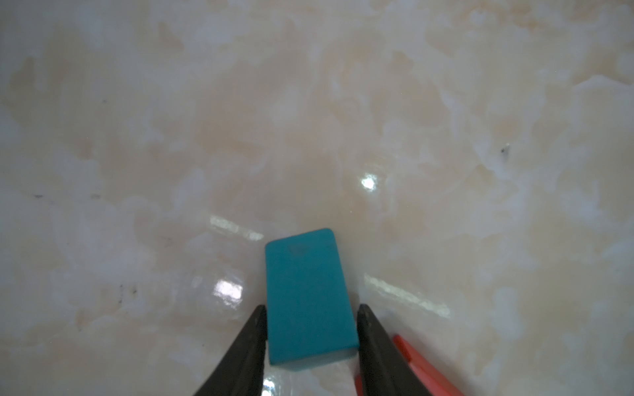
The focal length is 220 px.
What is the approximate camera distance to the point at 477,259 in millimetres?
100

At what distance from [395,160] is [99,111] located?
0.120 metres

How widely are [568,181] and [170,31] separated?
0.176m

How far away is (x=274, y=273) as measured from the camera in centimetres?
8.8

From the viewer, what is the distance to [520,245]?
10.0 cm

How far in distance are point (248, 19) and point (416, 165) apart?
87 mm

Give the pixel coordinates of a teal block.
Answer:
[307, 298]

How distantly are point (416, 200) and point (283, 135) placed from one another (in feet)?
0.204

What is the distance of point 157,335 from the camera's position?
0.314 ft

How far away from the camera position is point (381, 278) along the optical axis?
0.322ft

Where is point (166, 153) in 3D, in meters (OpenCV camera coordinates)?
(-0.059, -0.015, 0.089)

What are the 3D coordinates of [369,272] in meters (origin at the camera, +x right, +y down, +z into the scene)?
(0.024, 0.033, 0.098)

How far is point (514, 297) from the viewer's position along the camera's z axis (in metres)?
0.102

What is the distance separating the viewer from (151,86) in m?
0.087

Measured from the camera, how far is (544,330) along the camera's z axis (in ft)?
0.342
